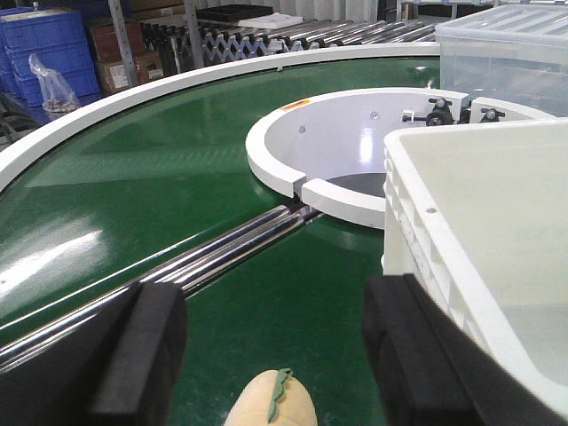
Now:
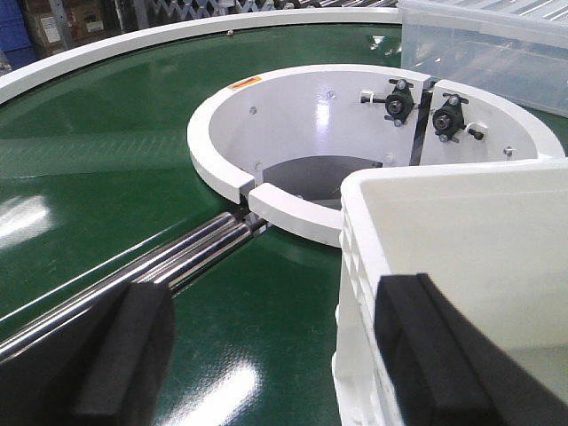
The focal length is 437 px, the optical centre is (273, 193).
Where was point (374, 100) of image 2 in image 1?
[416, 119]
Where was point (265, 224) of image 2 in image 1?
[317, 215]
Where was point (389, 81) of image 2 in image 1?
[429, 100]
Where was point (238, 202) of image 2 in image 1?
[292, 197]
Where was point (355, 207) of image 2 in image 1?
[397, 153]
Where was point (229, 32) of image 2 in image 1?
[279, 68]
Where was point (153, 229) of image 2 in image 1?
[218, 218]
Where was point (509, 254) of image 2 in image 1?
[536, 205]
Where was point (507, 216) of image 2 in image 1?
[530, 168]
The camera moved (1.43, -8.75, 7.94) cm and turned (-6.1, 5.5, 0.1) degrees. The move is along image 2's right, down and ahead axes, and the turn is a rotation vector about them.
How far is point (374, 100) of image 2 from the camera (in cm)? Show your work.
Match in image 1: (416, 119)
Lens distortion: small
With the camera's turn undone = (416, 119) rotated by (6.1, -5.5, -0.1) degrees = (373, 72)
Disparity in y = 72 - 100 = -28 px
Pixels from centre = 72 - 193 = -121 px
Depth = (focal length * move down - pixels from centre * move ahead) / disparity = (437 * (-8.75) - (-121) * 7.94) / (-28) = (-3823.75 - (-960.74)) / (-28) = -2863.01 / (-28) = 102.3 cm
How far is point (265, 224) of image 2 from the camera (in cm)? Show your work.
Match in image 1: (317, 215)
Lens distortion: small
With the camera's turn undone = (317, 215) rotated by (6.1, -5.5, -0.1) degrees = (275, 168)
Disparity in y = 168 - 224 = -56 px
Pixels from centre = 168 - 193 = -25 px
Depth = (focal length * move down - pixels from centre * move ahead) / disparity = (437 * (-8.75) - (-25) * 7.94) / (-56) = (-3823.75 - (-198.5)) / (-56) = -3625.25 / (-56) = 64.7 cm
